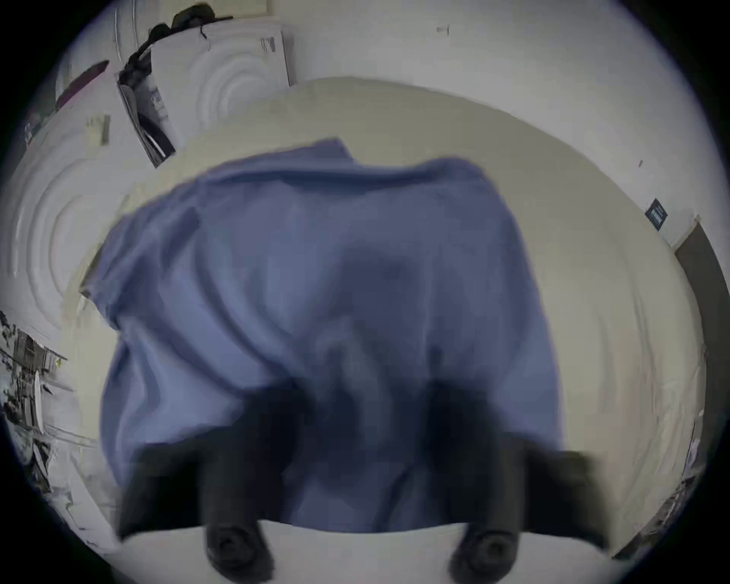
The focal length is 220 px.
Q1. What's the depth of the surface at (240, 164) in this frame? Roughly is fine.
A1. The depth is 0.20 meters.

Q2. How far is the surface at (354, 111) from me, looking through this camera? Roughly is fine.
A2. Depth: 0.28 meters.

Q3. Need depth of the surface at (487, 247) from the camera. Roughly is fine.
A3. Maybe 0.18 meters.

